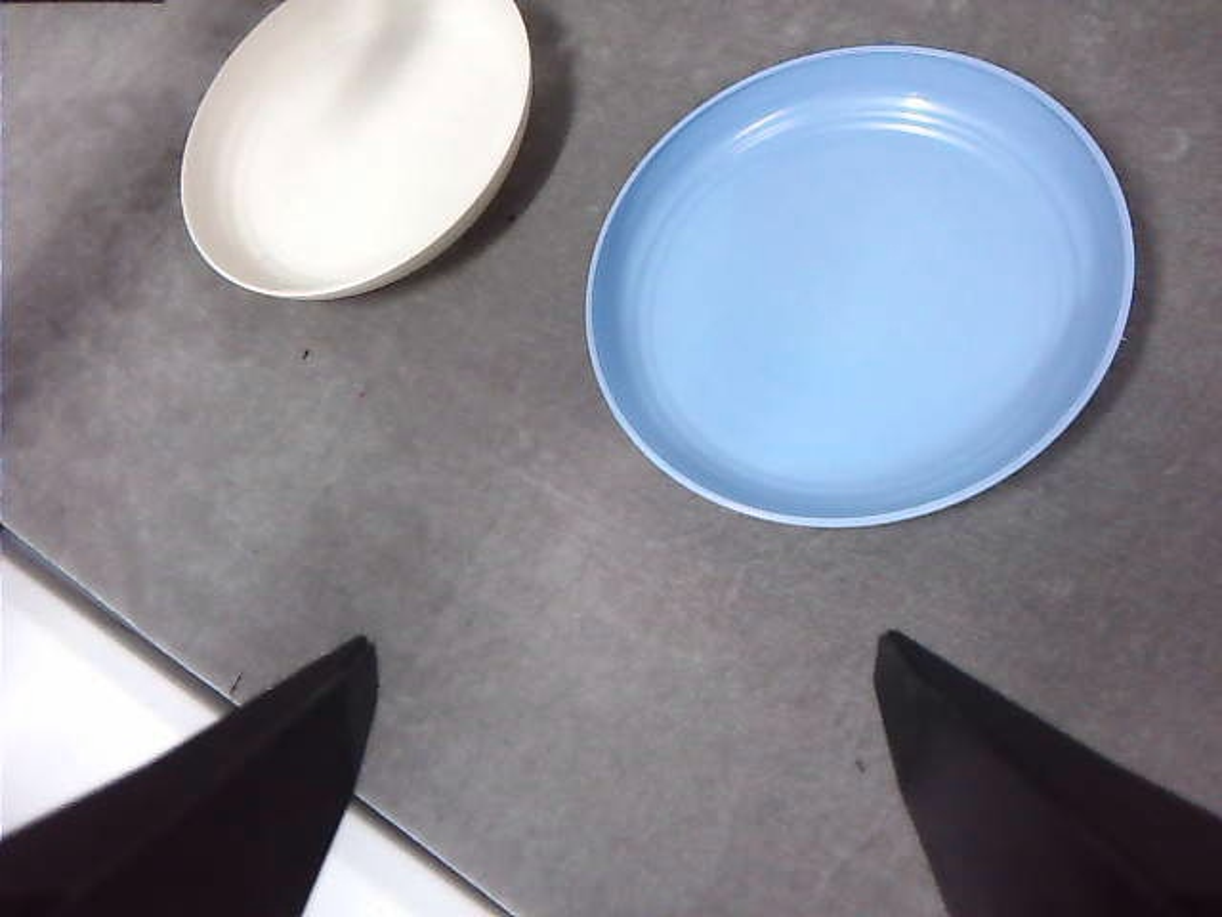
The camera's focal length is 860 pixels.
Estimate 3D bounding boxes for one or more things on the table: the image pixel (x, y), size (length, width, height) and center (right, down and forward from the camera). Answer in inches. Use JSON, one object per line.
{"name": "blue plate", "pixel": [858, 285], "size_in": [7.7, 7.6, 0.9], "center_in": [3.6, -2.7, 13.3]}

